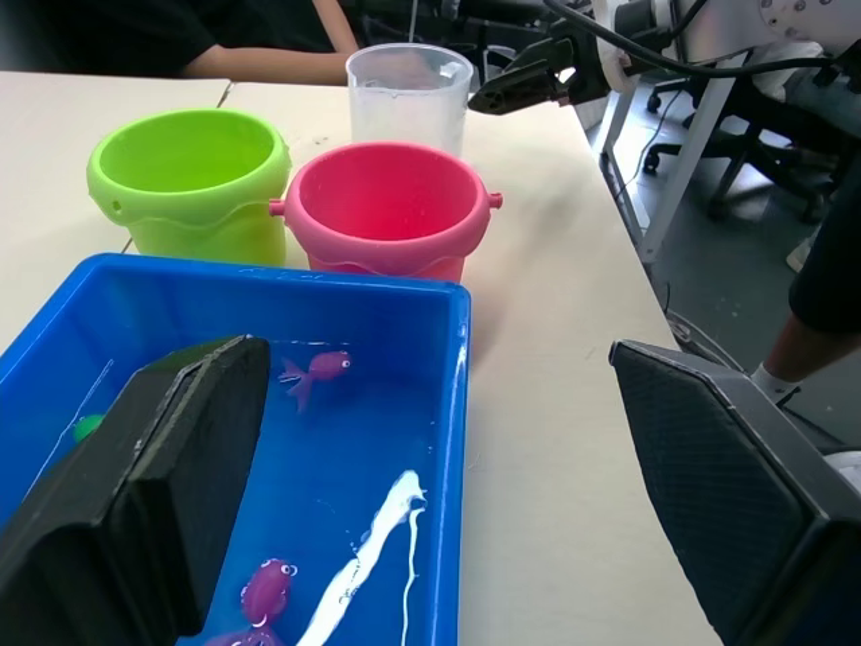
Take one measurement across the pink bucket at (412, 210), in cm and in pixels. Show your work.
Physical size ≈ 12.0 cm
Opposite edges: (279, 200), (488, 216)
Size in pixels = √((488 - 279)² + (216 - 200)²) = 210 px
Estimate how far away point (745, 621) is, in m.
0.063
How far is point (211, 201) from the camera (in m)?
0.300
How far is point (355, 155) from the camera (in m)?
0.344
